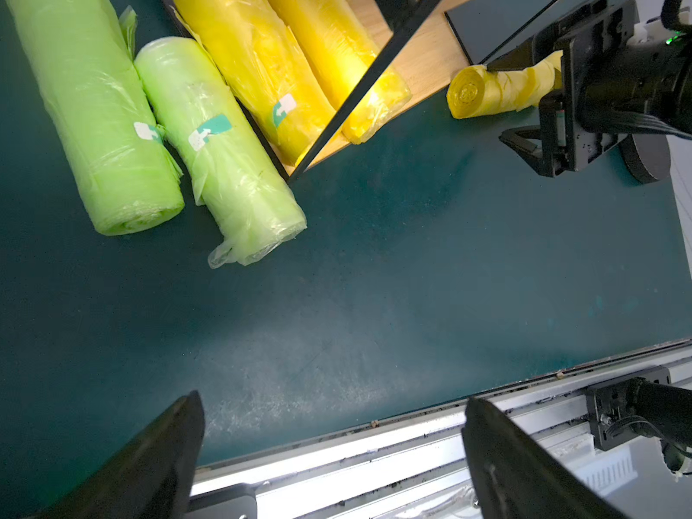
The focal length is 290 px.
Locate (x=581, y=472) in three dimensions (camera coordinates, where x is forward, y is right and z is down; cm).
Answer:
(36.1, 27.6, 23.4)

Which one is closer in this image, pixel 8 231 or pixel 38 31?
pixel 38 31

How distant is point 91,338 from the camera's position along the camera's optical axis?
0.18m

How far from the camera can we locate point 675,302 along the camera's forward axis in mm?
506

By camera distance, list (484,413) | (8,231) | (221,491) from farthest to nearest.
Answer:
(221,491), (8,231), (484,413)

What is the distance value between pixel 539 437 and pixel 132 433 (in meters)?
0.39

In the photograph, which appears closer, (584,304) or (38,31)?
(38,31)

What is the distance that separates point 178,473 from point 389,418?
21.6cm

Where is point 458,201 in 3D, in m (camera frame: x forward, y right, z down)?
(0.326, 0.123, -0.060)

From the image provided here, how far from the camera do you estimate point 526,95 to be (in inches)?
12.64

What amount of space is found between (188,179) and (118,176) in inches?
2.40

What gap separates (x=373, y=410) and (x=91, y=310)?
222 mm

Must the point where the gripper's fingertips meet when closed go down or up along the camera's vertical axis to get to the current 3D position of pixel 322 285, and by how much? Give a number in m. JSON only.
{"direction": "up", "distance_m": 0.027}

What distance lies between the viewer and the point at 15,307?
166 mm

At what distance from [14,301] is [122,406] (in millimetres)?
86

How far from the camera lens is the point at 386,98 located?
8.74 inches

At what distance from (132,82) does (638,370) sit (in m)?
0.65

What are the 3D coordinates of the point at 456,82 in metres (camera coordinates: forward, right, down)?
(0.307, 0.115, -0.175)

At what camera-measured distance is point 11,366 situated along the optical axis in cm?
16.3

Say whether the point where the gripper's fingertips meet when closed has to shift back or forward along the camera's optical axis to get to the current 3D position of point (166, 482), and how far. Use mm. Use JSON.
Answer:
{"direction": "back", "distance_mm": 18}

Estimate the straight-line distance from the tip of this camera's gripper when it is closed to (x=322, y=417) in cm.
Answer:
16.1

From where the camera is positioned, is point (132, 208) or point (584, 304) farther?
point (584, 304)

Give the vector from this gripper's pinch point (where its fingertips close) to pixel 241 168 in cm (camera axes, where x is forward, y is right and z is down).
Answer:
(8.3, -6.3, -10.1)

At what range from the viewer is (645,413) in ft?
1.30

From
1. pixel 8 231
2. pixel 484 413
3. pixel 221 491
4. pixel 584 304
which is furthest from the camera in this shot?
pixel 584 304

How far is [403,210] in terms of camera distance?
0.29 metres

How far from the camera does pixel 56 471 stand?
16.8 cm
